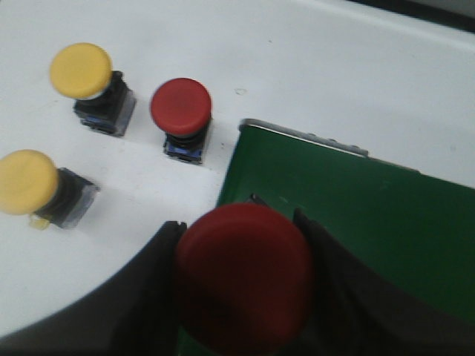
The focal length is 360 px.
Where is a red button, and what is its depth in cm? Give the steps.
Location: (244, 275)
Opposite edges: (173, 279), (315, 279)
Size in pixels = 315 - 173 = 142 px
Physical size ~ 3.8 cm
Distance from the camera = focal length * physical size / size in pixels = 360 * 3.8 / 142 = 9.6 cm
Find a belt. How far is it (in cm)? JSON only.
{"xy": [356, 223], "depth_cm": 21.2}
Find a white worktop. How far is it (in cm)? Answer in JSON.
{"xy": [312, 67], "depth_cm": 31.7}
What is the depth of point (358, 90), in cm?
31.2
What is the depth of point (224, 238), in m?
0.10
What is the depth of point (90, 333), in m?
0.06
